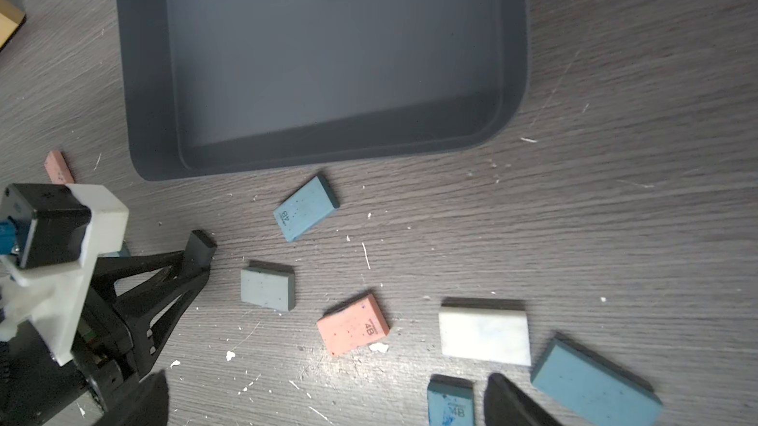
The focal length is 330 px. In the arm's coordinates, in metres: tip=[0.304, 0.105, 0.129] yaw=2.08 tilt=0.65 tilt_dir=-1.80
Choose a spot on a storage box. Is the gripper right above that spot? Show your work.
Storage box: at (145, 60)
Where the gripper would land: (429, 284)
Error right in the picture ≈ -0.226 m
Error up in the picture ≈ 0.150 m
Picture right, in the arm's axes = (cos(yaw), sin(yaw)) = (cos(2.08), sin(2.08)) = (-0.487, 0.873)
Picture up, in the arm's axes = (-sin(yaw), cos(yaw)) = (-0.873, -0.487)
Move = error right × picture right + error up × picture up = -0.226 × (-0.487, 0.873) + 0.150 × (-0.873, -0.487) = (-0.021, -0.270) m
Target = tip + move = (0.304, 0.105) + (-0.021, -0.270) = (0.283, -0.165) m
Length of the move = √((-0.021)² + (-0.270)²) = 0.271 m
Lined up (within 0.02 m)? 0.271 ≥ 0.02, so no
